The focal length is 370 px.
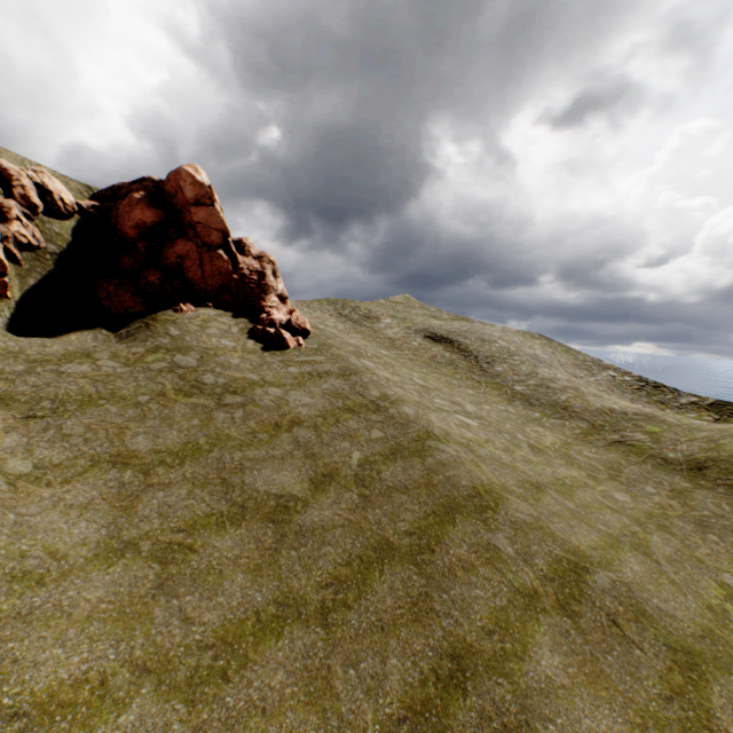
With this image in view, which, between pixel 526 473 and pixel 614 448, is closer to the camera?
pixel 526 473

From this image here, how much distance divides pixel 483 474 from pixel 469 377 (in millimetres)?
19650

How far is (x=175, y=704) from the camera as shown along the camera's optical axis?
6992 millimetres

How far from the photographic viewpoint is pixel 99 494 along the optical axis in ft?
34.2

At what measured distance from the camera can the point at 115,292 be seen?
19.5 meters

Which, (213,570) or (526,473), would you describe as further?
(526,473)

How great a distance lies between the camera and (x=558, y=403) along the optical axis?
2902cm

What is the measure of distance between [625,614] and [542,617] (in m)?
2.82

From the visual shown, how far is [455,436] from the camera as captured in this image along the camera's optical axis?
665 inches

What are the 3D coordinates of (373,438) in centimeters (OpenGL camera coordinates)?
(31, -297, -1519)

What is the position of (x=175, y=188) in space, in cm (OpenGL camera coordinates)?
(-1136, 1061, -2183)

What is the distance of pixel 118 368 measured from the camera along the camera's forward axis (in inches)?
607

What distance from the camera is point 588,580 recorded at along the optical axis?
11.3 m

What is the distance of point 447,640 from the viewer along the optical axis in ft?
29.2

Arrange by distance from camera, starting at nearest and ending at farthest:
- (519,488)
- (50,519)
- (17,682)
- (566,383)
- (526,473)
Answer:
(17,682), (50,519), (519,488), (526,473), (566,383)

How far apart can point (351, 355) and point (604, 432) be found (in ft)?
60.3

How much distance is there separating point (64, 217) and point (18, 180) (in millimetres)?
2465

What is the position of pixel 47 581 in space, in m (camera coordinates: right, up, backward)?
(-6.96, -4.69, -8.00)

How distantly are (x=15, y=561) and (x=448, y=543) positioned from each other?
426 inches

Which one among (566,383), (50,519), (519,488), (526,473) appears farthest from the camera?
(566,383)

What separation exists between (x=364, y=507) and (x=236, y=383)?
27.0 ft

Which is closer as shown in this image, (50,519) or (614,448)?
(50,519)

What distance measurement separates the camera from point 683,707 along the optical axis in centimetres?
872
